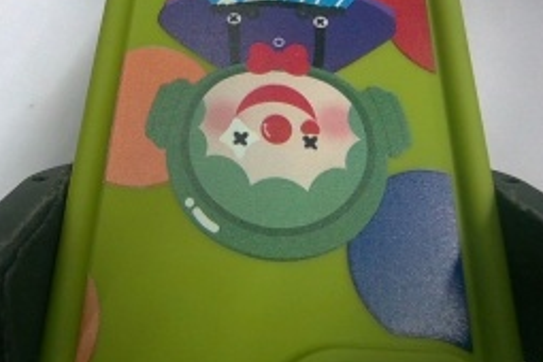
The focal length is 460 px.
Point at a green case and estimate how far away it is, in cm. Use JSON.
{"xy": [280, 282], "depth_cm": 6.8}
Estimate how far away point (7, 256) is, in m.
0.06
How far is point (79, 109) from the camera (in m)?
0.18
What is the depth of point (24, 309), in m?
0.06
